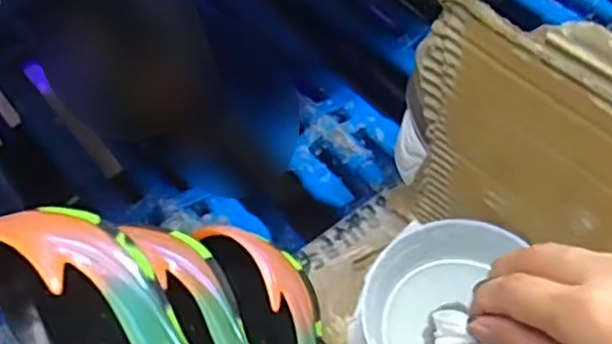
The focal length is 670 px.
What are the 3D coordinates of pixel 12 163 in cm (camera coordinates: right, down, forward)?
(-35.9, -0.9, 85.4)

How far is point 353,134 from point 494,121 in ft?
0.688

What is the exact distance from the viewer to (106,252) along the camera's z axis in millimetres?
300

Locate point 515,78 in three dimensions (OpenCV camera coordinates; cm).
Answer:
(10.5, -4.6, 33.5)

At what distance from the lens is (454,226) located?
1.293 feet

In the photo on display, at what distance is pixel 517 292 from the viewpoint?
0.910 feet

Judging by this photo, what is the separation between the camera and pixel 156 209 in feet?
1.752

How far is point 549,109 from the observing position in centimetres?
32.8

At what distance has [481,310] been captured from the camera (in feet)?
0.985

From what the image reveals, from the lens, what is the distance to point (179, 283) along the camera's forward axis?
33.1cm

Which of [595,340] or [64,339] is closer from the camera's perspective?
[595,340]

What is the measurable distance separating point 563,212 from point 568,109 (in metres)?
0.061

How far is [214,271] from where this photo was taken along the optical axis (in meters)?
0.351

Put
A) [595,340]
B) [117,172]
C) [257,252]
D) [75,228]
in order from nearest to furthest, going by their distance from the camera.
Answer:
1. [595,340]
2. [75,228]
3. [257,252]
4. [117,172]

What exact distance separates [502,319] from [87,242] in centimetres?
18.6

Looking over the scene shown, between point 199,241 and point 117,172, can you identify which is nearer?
point 199,241

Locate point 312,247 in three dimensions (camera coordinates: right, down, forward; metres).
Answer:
(0.005, 0.052, 0.463)

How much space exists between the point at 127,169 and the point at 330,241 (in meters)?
0.211

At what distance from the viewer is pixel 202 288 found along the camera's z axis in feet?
1.099

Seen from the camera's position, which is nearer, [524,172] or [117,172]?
[524,172]

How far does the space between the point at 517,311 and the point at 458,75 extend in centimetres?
14.1

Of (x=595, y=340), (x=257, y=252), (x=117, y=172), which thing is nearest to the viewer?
(x=595, y=340)

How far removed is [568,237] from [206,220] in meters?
0.279
